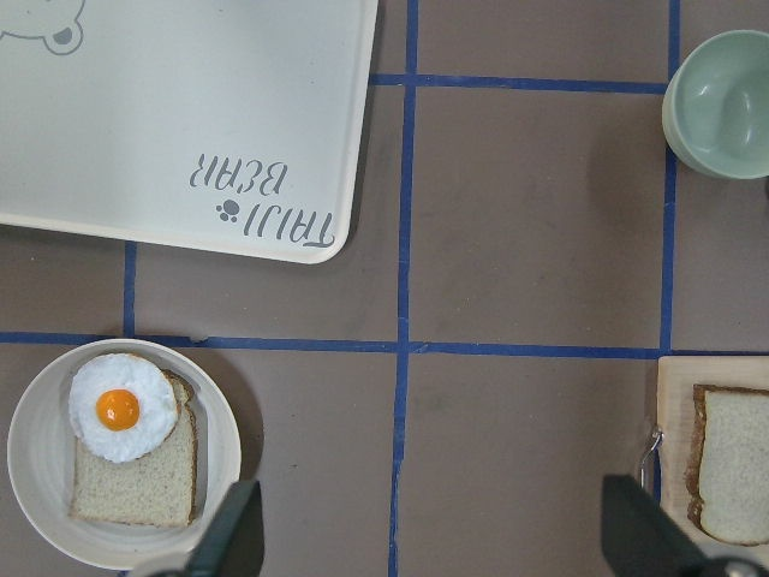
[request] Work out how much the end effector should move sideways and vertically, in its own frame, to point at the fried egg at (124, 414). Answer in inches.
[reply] left: 9.2 in; down: 3.2 in
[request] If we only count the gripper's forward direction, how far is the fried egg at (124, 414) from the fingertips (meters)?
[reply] around 0.301 m
